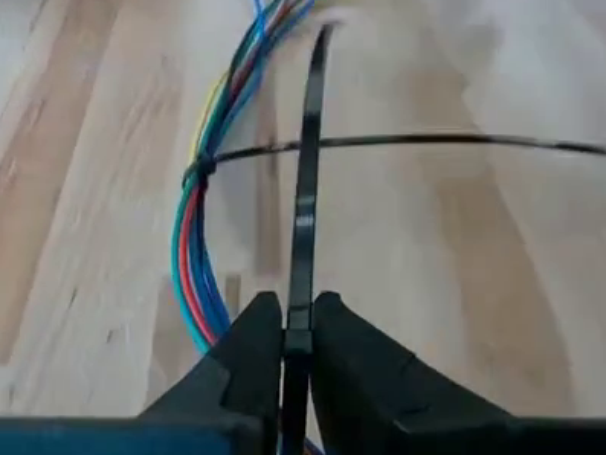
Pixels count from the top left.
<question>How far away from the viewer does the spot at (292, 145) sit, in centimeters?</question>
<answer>Maybe 21.7 centimeters.</answer>
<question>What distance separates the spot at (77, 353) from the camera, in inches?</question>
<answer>It's 5.9 inches away.</answer>
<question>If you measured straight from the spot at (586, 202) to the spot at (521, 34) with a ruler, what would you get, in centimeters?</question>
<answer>Estimated: 12.4 centimeters.</answer>
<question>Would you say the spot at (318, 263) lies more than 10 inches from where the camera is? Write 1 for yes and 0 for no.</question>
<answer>0</answer>
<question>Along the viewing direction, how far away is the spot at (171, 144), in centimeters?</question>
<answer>I'd say 21.1 centimeters.</answer>
